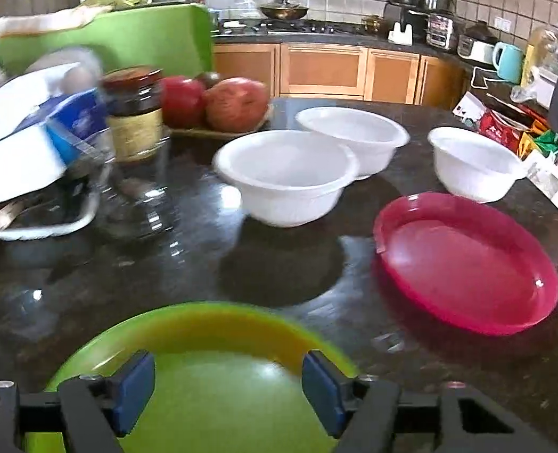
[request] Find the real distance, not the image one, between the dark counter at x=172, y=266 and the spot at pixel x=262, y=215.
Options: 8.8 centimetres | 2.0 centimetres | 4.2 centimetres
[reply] 8.8 centimetres
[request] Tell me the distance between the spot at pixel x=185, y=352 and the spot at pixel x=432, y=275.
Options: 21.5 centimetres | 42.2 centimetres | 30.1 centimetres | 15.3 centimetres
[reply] 21.5 centimetres
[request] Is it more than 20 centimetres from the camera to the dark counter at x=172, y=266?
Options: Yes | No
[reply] Yes
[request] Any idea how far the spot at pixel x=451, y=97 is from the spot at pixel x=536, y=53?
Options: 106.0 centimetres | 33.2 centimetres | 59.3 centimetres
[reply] 106.0 centimetres
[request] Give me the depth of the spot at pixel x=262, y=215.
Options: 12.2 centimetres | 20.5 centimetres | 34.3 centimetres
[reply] 34.3 centimetres
